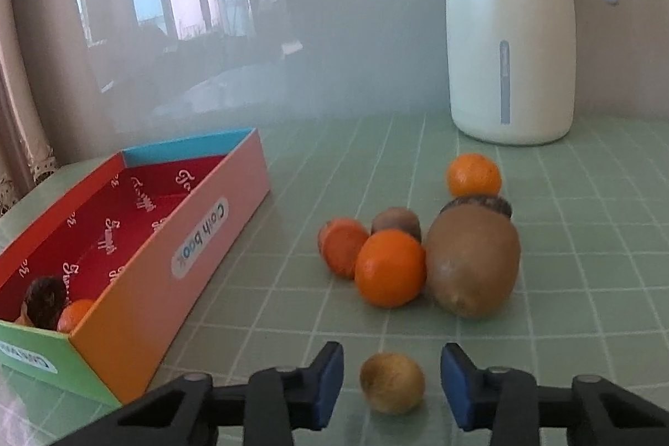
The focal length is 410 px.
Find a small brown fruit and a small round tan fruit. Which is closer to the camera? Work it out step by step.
Small brown fruit: at (396, 222), depth ≈ 22.8 cm
Small round tan fruit: at (392, 383), depth ≈ 15.0 cm
Depths: 15.0 < 22.8
Closer: small round tan fruit
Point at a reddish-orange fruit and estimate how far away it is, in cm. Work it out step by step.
Pixel: (340, 244)
Opposite edges: (330, 271), (349, 218)
Span in the image = √((349 − 330)² + (271 − 218)²) = 56 px
Real span ≈ 3.1 cm
Depth = focal length × real span / span in the image = 410 × 3.1 / 56 = 22.7 cm
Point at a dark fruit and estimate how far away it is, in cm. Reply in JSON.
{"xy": [45, 301], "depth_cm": 20.3}
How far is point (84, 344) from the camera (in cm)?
13.7
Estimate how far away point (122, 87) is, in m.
0.501
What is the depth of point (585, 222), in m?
0.255
